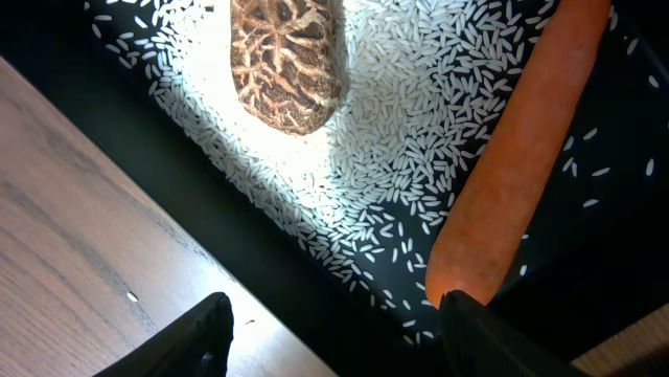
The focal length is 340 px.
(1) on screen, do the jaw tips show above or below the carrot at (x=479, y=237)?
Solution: Below
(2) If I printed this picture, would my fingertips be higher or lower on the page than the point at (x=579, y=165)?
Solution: Lower
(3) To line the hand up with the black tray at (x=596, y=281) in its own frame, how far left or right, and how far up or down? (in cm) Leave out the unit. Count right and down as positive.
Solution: (+10.9, +2.4)
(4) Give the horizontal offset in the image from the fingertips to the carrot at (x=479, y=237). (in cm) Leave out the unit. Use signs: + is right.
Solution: +5.6
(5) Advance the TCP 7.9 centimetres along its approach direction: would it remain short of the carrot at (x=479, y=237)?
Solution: No
